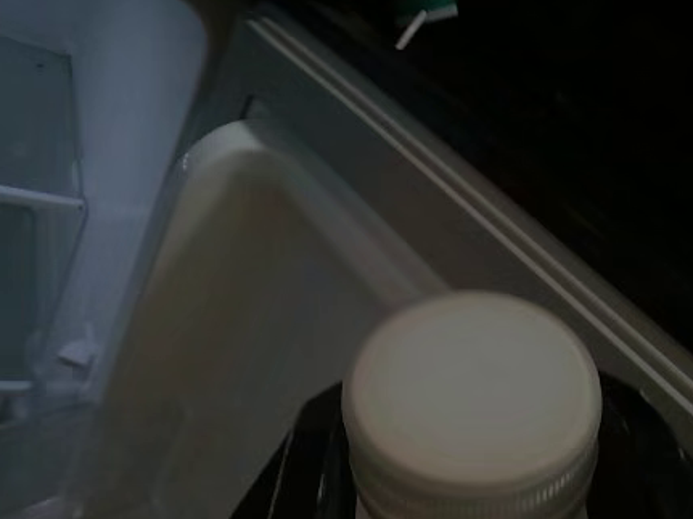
measured depth of the cap near [473, 408]	8.2 centimetres
proximity winner the point at [274, 500] vs the point at [227, 216]	the point at [274, 500]
point-to-point distance the cap near [473, 408]–the point at [227, 216]	23.4 centimetres
Euclidean distance the point at [274, 500] to the point at [455, 450]	2.2 centimetres
extra camera distance the point at [349, 195] compared to the point at [301, 442]	17.5 centimetres
